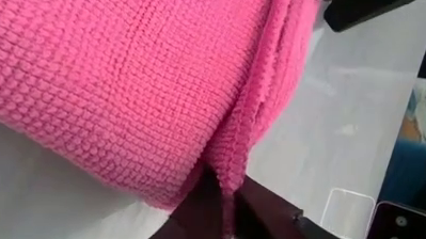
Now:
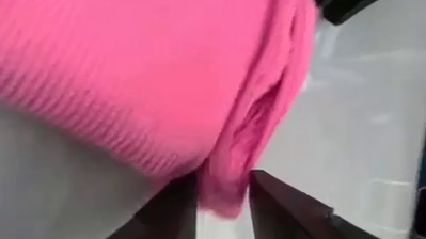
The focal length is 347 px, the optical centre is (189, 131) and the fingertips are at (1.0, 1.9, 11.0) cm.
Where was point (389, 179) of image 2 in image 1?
[353, 192]
